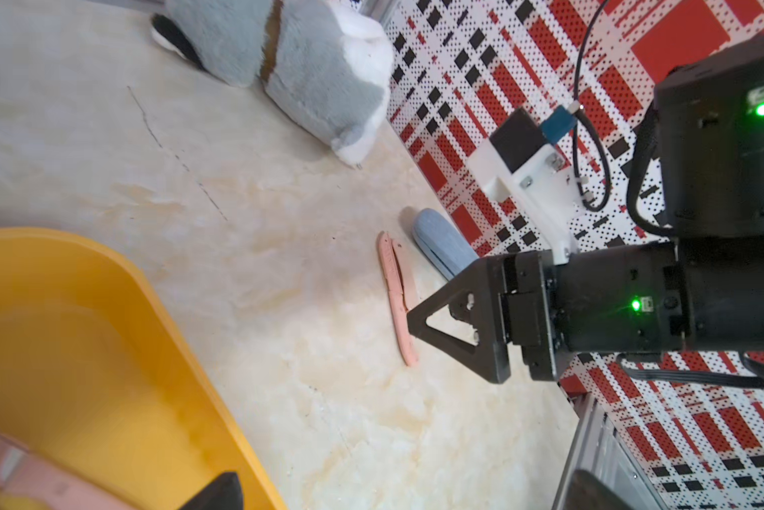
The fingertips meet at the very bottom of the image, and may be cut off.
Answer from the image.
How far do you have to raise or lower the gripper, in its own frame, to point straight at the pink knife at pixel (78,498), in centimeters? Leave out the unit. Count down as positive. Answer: +9.1
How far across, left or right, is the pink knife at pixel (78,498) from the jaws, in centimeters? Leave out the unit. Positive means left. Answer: +18.1
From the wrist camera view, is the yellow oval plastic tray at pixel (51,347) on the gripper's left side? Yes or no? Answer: yes
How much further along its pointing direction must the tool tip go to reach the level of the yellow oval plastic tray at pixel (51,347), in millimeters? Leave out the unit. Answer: 110
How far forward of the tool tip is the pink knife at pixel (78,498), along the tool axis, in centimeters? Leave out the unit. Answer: 5.9
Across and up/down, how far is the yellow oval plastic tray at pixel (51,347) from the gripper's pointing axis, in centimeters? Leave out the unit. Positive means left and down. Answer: (+21.5, +3.2)
